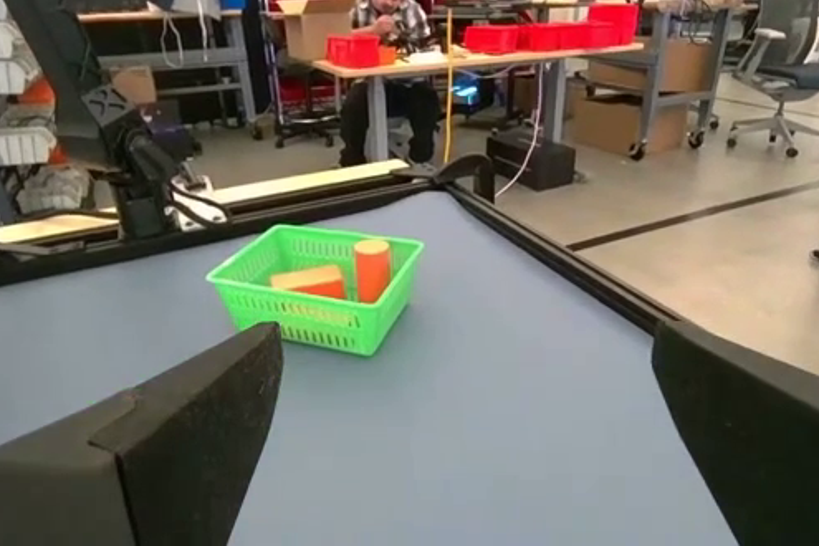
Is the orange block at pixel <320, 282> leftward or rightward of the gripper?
Left
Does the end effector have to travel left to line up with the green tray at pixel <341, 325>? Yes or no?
Yes
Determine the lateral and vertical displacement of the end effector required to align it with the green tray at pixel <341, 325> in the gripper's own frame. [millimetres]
Left by 68 millimetres / down by 138 millimetres
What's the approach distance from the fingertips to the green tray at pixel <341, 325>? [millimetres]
259 millimetres
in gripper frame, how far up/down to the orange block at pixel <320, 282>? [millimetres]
Down by 132 millimetres
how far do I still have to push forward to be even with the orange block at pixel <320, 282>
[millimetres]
325 millimetres
